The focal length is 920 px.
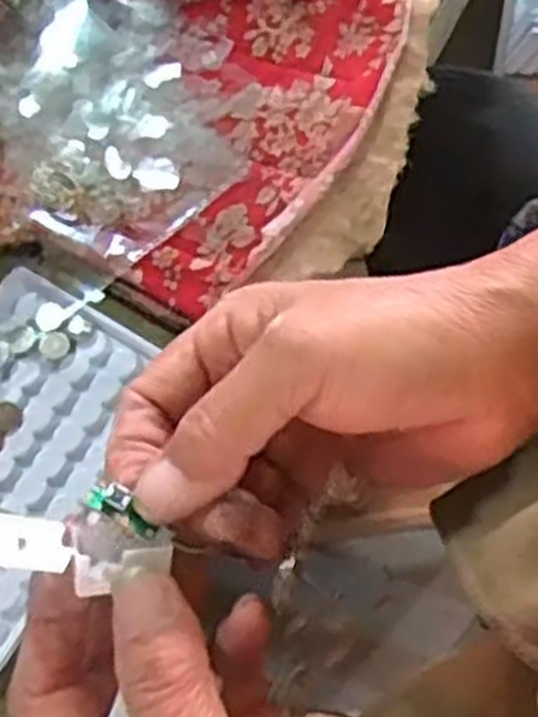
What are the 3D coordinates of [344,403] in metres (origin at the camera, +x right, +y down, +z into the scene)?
(0.020, 0.012, 0.247)

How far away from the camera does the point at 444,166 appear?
0.46 metres

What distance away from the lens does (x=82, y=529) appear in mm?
264

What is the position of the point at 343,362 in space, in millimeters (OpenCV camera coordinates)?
(20, 1, 240)

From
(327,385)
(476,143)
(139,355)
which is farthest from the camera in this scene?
(476,143)

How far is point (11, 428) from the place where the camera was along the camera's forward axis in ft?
1.23

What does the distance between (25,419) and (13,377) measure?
0.059 feet

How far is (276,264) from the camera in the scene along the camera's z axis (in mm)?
378

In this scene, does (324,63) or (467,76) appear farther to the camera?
(467,76)

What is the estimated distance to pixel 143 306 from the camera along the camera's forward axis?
38.6cm

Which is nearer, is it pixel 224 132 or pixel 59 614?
pixel 59 614

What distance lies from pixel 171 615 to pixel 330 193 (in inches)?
7.70

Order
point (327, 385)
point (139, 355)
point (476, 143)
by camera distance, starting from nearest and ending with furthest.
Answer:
point (327, 385) < point (139, 355) < point (476, 143)

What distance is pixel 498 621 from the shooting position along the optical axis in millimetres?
385

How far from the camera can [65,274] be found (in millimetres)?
400

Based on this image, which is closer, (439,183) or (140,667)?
(140,667)

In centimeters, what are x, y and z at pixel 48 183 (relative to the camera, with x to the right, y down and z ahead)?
(-8.9, -7.2, 38.4)

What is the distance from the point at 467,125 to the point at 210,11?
0.461 ft

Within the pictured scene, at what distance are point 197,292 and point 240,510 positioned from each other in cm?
14.3

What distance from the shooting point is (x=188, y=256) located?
1.251 feet

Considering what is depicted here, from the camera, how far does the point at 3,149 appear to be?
0.40 meters

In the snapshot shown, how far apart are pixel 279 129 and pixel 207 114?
0.108 feet

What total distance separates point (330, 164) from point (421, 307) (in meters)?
0.15
